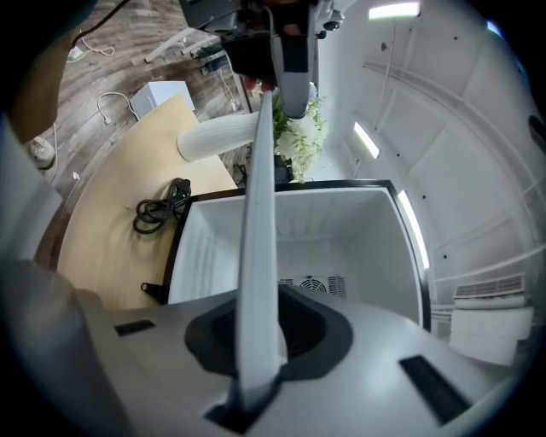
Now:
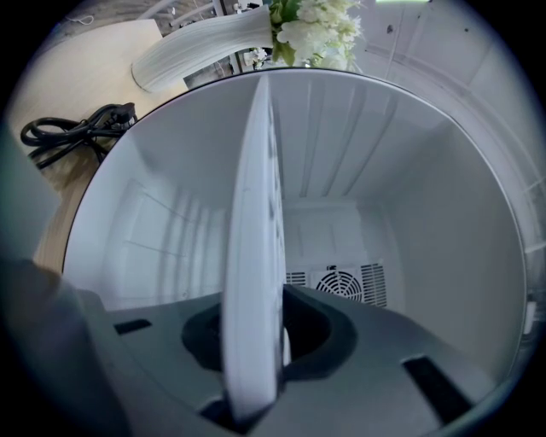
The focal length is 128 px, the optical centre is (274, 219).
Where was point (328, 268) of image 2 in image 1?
[306, 277]
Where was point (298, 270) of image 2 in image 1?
[288, 278]
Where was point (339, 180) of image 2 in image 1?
[312, 227]
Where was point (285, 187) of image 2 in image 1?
[281, 231]
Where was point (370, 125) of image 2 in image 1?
[320, 208]
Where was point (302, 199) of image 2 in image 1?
[292, 235]
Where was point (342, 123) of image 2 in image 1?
[304, 209]
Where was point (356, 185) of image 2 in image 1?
[323, 228]
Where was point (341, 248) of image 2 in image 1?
[315, 265]
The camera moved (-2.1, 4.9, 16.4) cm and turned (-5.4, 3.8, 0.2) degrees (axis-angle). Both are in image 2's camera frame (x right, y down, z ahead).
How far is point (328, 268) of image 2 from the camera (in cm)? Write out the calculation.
Match in image 1: (306, 277)
Lens distortion: small
Without the rotation = (306, 277) rotated by (5.4, -3.8, -0.2) degrees = (296, 262)
Shift in x = 296 - 328 = -32 px
Pixels from centre = 296 - 274 = 22 px
Depth = (focal length * move right - pixels from centre * move ahead) / shift = (128 * (-2.1) - 22 * 16.4) / (-32) = (-268.8 - 360.8) / (-32) = -629.6 / (-32) = 19.7 cm
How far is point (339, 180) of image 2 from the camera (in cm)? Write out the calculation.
Match in image 1: (312, 227)
Lens distortion: too large to triangulate
Depth ≈ 18.1 cm
